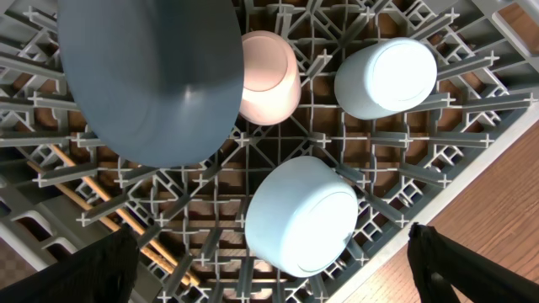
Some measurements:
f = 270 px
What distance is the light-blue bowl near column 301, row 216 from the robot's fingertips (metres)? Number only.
0.135
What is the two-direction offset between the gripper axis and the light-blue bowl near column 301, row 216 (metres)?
right: 0.027 and down: 0.072
